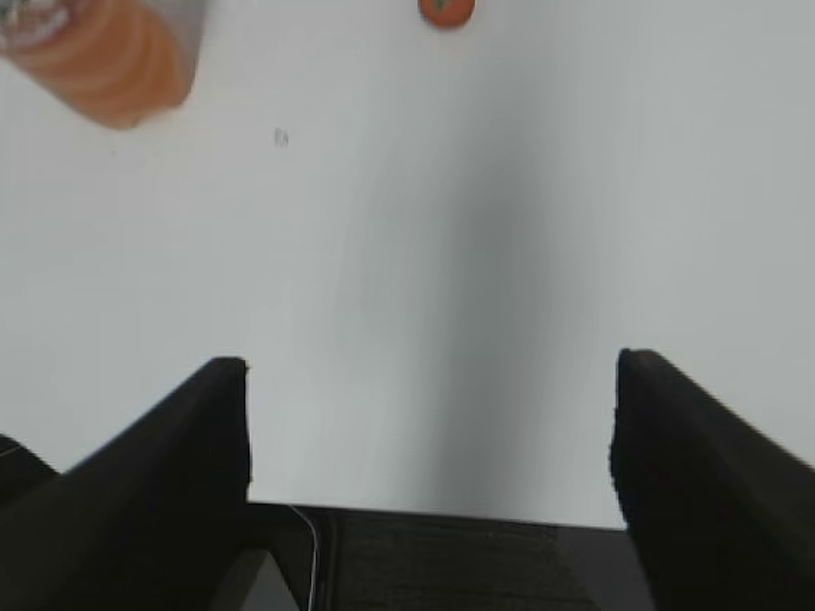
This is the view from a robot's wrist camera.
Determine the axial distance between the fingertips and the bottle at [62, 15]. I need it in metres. Approximately 0.152 m
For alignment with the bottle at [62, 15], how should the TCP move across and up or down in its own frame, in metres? Left by 0.121 m; up by 0.051 m
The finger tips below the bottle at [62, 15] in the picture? Yes
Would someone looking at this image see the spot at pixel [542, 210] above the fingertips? Yes
